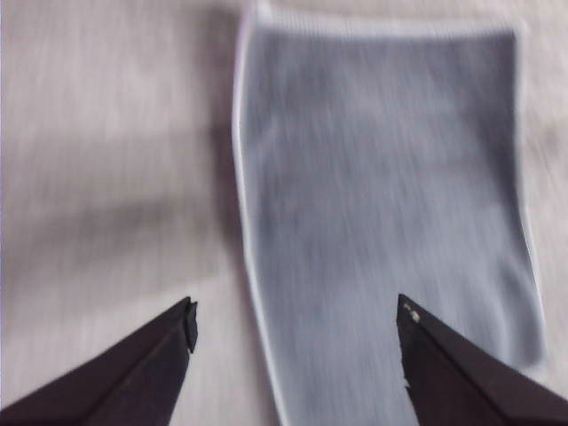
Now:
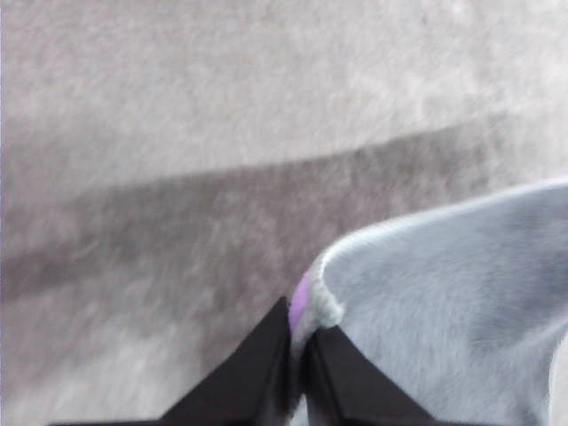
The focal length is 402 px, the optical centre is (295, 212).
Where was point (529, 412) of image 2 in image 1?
[511, 270]
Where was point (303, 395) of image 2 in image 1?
on the gripper
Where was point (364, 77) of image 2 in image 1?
out of view
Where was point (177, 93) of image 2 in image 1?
out of view
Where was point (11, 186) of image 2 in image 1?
out of view
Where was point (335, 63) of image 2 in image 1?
out of view
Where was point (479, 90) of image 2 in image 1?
out of view
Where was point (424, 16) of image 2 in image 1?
out of view
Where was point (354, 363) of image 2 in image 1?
on the gripper
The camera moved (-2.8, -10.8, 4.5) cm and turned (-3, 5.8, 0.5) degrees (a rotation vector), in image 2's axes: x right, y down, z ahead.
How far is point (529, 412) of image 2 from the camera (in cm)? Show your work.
In image 1: (511, 270)
Lens distortion: small
Without the rotation = (511, 270) rotated by (3, -5.8, -0.5) degrees = (460, 245)
Parallax in y = 245 - 412 = -167 px
Pixels from centre = 245 - 212 = 33 px
Depth = (focal length × move down - pixels from centre × move ahead) / parallax = (402 × (-10.8) - 33 × 4.5) / (-167) = (-4341.6 - 148.5) / (-167) = -4490.1 / (-167) = 26.9 cm
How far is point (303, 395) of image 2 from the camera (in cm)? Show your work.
In image 1: it moves with the camera, so can't triangulate
Estimated depth ≈ 11.6 cm
